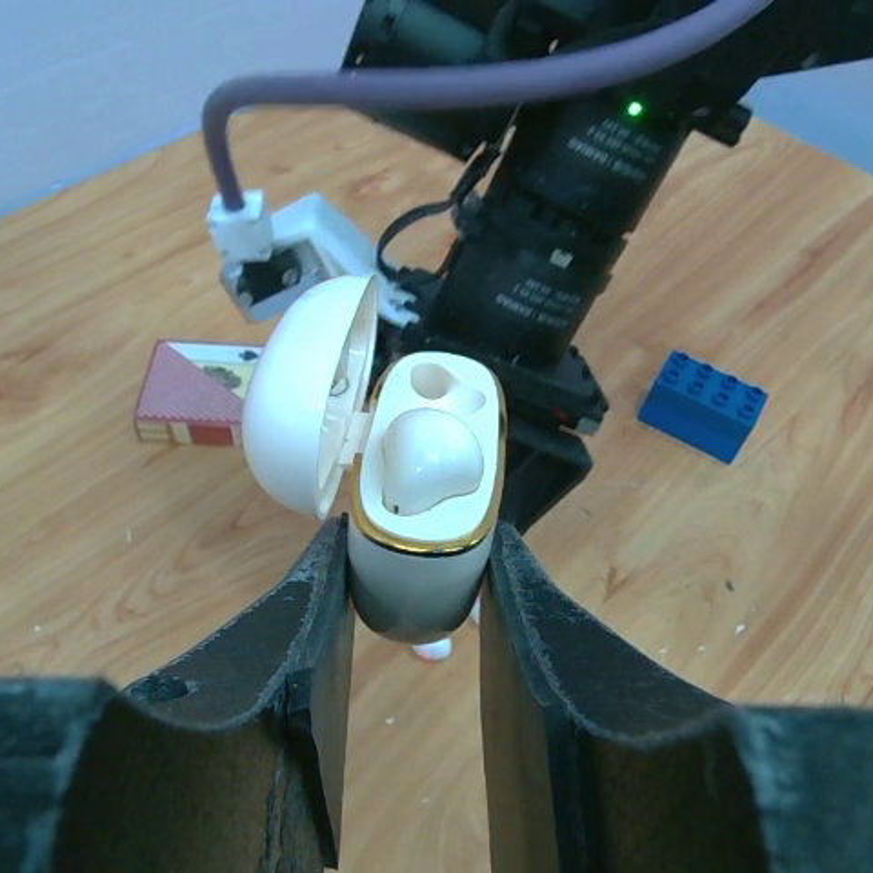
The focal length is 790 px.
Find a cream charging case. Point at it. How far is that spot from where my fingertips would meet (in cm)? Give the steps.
Where the fingertips would meet: pixel (421, 536), depth ≈ 14.9 cm
Cream charging case: pixel (417, 441), depth ≈ 11.3 cm
Forward = object depth − fingertip depth = 11.3 − 14.9 = -3.6 cm
Right of the fingertips ≈ 0.0 cm
Down from the fingertips ≈ -1.8 cm
Distance = √(forward² + right² + down²) = √((-3.6)² + 0.0² + (-1.8)²) = 4.0 cm
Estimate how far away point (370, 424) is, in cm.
12.4
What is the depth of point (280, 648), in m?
0.087
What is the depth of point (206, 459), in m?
0.465
